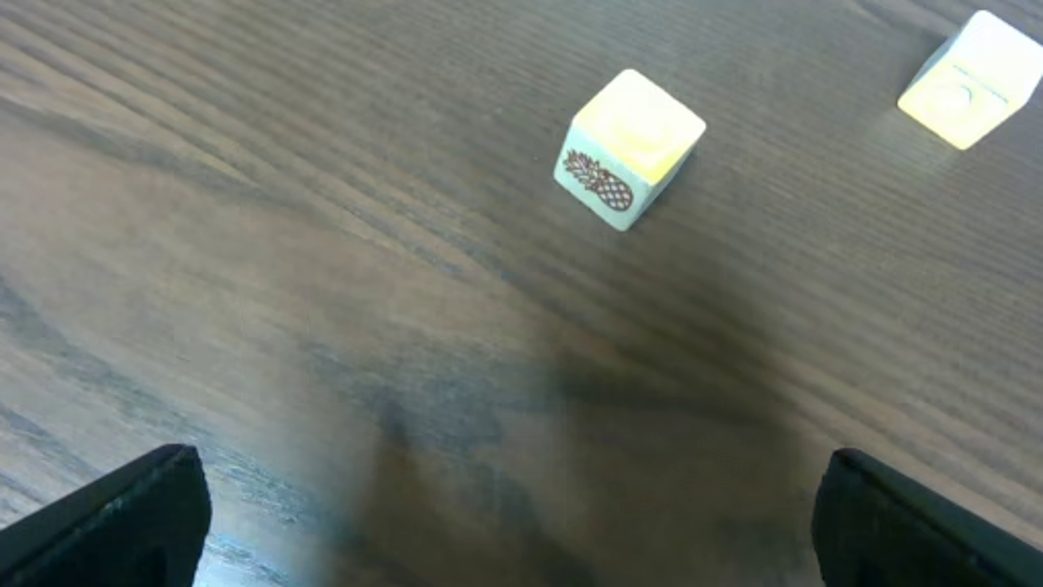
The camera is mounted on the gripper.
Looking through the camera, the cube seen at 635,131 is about 18.4 centimeters away.
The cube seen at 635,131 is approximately 3.1 centimeters in width.
